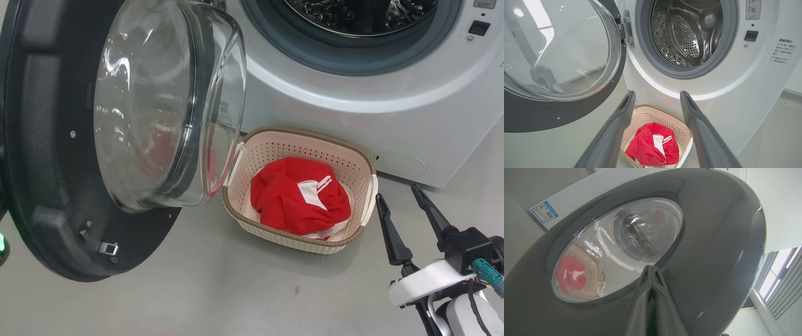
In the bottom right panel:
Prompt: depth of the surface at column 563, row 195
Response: Roughly 36.7 centimeters.

